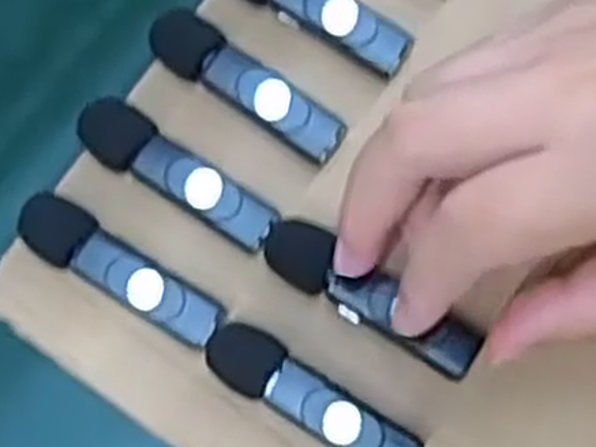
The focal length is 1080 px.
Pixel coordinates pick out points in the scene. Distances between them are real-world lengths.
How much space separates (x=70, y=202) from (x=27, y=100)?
0.040 metres

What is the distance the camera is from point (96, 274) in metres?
0.310

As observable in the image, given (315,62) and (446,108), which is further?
(315,62)

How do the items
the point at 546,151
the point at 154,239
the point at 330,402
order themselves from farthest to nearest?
1. the point at 154,239
2. the point at 330,402
3. the point at 546,151

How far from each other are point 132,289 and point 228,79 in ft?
0.230

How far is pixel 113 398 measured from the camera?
1.029ft

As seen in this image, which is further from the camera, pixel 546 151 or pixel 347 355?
pixel 347 355

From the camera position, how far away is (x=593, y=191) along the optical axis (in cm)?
23.7

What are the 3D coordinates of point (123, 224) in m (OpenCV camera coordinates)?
(-0.052, 0.000, 0.324)

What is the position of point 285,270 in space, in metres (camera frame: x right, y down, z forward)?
(-0.004, 0.014, 0.315)

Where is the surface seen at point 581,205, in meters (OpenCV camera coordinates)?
(0.063, -0.004, 0.239)

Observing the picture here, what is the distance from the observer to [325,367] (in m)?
0.314

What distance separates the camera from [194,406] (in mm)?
310

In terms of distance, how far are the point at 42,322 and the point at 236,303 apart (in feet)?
0.188

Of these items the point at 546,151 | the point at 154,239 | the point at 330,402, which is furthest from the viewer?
the point at 154,239

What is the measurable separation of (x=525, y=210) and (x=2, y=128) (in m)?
0.172

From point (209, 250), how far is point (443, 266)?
0.090m

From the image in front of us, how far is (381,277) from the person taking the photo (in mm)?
305

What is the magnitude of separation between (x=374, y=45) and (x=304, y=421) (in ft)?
0.378

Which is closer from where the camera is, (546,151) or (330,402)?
(546,151)

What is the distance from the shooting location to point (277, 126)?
0.320 m

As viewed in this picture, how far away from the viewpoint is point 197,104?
335mm

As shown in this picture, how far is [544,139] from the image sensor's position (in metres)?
0.246
